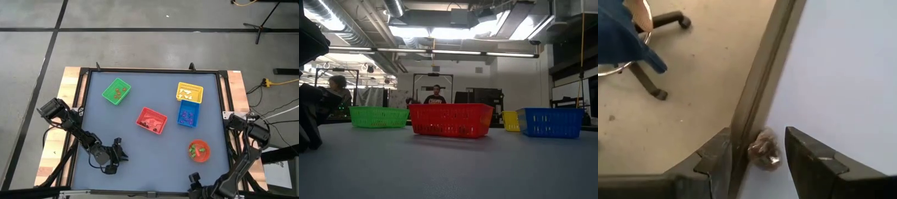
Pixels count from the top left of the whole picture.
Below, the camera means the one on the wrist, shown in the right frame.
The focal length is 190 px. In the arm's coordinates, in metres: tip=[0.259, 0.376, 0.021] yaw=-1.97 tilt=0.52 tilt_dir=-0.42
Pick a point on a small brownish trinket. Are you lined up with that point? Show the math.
Small brownish trinket: pixel (765, 151)
Where the gripper would land: (754, 139)
Offset right in the image: about 0.006 m
Offset up in the image: about -0.007 m
Image right, in the arm's axes = (cos(yaw), sin(yaw)) = (cos(-1.97), sin(-1.97)) = (-0.389, -0.921)
Image up, in the arm's axes = (-sin(yaw), cos(yaw)) = (0.921, -0.389)
Move = offset right * image right + offset up * image up = 0.006 * (-0.389, -0.921) + (-0.007) * (0.921, -0.389) = (-0.009, -0.003) m
New position = tip + move = (0.259, 0.376) + (-0.009, -0.003) = (0.250, 0.373) m
Length of the move = sqrt((-0.009)^2 + (-0.003)^2) = 0.009 m
Lined up (within 0.02 m)? 0.009 < 0.02, so yes
